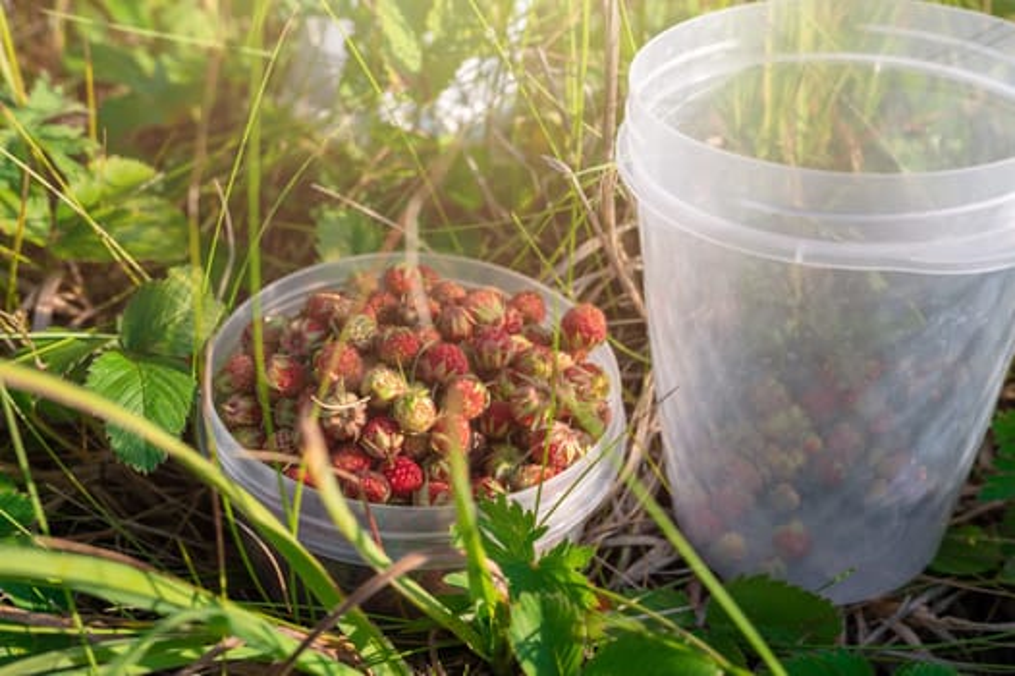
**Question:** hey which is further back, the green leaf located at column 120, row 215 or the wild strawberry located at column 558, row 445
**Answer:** The green leaf.

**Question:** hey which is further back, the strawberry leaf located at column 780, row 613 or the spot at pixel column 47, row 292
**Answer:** The spot at pixel column 47, row 292.

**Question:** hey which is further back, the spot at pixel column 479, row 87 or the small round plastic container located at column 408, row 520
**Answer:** The spot at pixel column 479, row 87.

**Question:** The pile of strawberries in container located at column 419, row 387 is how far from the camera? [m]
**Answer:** Roughly 0.401m.

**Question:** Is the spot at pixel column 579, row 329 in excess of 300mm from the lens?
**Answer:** Yep.

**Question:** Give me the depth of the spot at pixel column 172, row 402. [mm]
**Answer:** Roughly 401mm.

